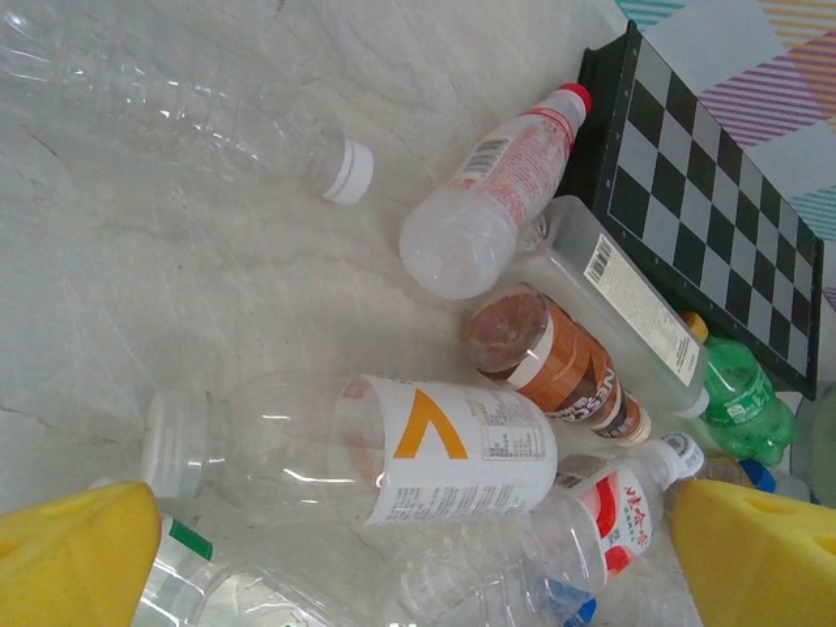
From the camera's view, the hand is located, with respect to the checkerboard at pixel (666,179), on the left.
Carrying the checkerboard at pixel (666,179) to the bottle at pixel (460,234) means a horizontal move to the left in the frame.
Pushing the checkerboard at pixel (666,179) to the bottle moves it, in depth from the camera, closer
